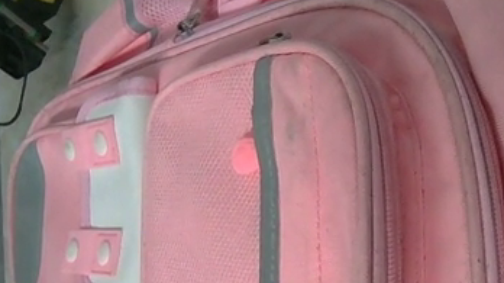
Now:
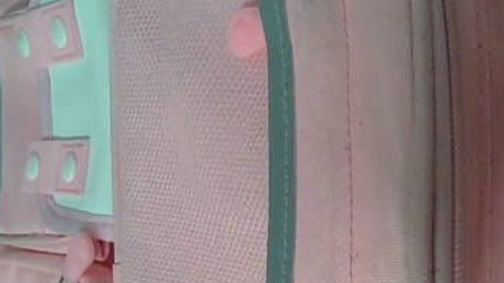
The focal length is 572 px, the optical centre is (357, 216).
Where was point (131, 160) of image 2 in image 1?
[154, 250]
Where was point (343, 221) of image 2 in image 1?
out of view
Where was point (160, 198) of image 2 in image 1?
[176, 281]
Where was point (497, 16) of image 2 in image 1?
[425, 154]
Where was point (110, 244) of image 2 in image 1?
out of view
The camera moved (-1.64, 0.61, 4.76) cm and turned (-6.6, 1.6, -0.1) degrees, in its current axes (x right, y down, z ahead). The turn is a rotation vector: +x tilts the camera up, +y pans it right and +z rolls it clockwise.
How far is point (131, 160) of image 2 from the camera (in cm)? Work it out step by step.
In image 1: (154, 250)
Lens distortion: small
With the camera's turn undone = (154, 250) rotated by (6.6, -1.6, 0.1) degrees = (136, 184)
Parallax in y = 184 - 160 = 24 px
Pixels from centre = 184 - 216 = -32 px
Depth = (focal length * move down - pixels from centre * move ahead) / parallax = (572 * 0.61 - (-32) * 4.76) / 24 = (348.92 - (-152.32)) / 24 = 501.24 / 24 = 20.9 cm
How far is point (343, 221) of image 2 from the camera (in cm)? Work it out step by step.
In image 1: out of view, so can't triangulate
Depth by eye ~ 14.6 cm
